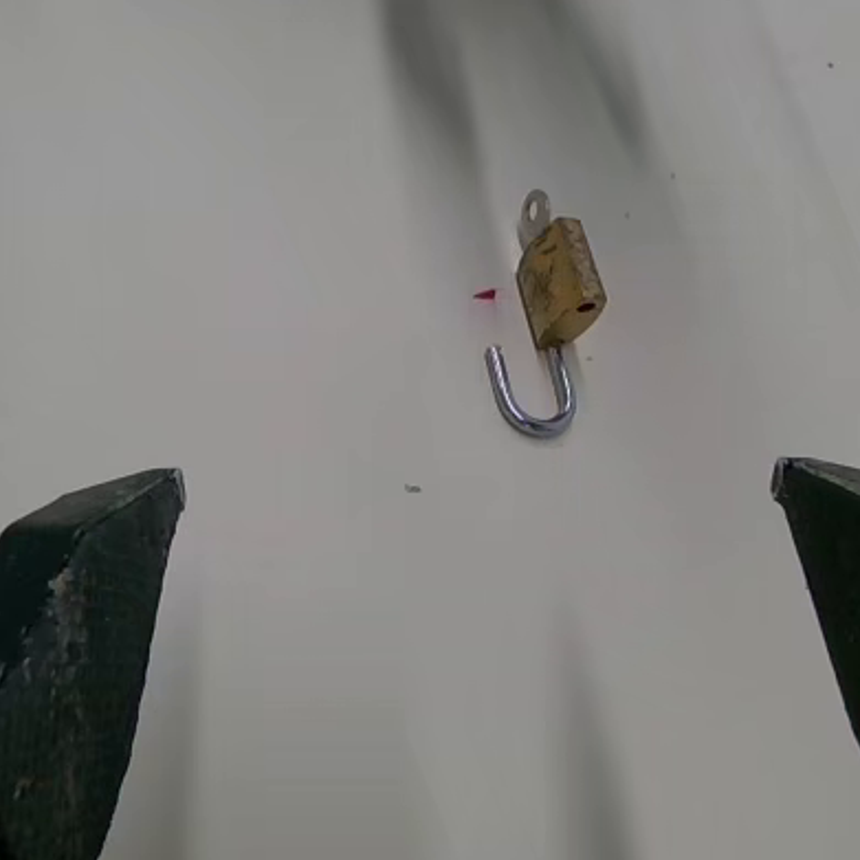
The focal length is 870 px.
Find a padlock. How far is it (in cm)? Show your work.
Pixel: (559, 280)
Endpoints: (541, 234), (577, 338)
Apparent span = sqrt((577 - 541)**2 + (338 - 234)**2) = 110 px
True span ~ 2.7 cm
Depth = focal length * true span / apparent span = 870 * 2.7 / 110 = 21.4 cm
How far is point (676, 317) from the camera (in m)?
0.23
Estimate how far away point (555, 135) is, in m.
0.25
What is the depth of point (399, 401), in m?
0.20
